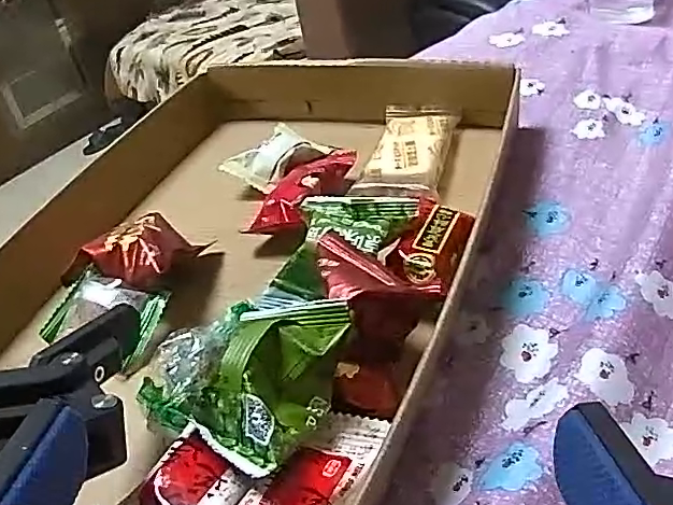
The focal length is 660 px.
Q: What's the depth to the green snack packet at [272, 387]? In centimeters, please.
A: 19.2cm
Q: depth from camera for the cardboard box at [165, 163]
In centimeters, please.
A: 38.3cm
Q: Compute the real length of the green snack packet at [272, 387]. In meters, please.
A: 0.055m
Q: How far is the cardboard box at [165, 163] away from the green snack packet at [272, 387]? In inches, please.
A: 8.8in
